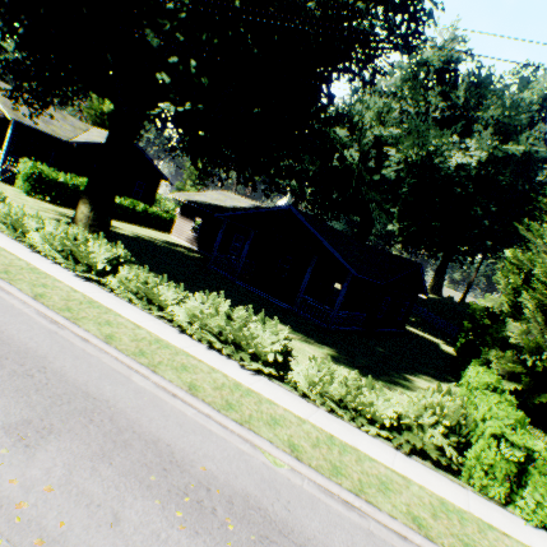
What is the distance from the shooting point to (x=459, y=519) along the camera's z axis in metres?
7.75

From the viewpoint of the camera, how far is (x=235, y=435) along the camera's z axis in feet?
26.7

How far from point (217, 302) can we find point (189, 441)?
595cm

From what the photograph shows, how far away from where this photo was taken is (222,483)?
257 inches

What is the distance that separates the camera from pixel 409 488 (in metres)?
8.25

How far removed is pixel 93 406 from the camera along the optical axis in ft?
24.4

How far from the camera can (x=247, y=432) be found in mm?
8184

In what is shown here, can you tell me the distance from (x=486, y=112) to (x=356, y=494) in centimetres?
3619

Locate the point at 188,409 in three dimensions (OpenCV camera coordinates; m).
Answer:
(-1.75, 2.85, 8.49)

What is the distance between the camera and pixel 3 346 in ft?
27.5

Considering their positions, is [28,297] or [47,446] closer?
[47,446]

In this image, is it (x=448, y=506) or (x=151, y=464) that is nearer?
(x=151, y=464)

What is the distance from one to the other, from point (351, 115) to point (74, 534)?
37814 millimetres

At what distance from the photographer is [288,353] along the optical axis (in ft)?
40.7

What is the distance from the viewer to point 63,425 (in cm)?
661

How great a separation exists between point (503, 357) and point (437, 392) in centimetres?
779

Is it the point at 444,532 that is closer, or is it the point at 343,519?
the point at 343,519

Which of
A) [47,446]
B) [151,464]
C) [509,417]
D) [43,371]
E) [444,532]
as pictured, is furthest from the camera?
[509,417]

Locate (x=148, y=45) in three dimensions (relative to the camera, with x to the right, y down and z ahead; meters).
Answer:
(-5.10, -9.40, 17.74)

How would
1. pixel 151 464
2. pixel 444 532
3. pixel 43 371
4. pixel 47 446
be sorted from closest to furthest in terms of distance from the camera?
pixel 47 446 < pixel 151 464 < pixel 444 532 < pixel 43 371

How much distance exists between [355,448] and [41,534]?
21.5 ft

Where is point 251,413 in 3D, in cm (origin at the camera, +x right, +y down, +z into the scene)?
(-46, 316, 907)

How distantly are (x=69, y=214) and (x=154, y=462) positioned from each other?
25.5 m
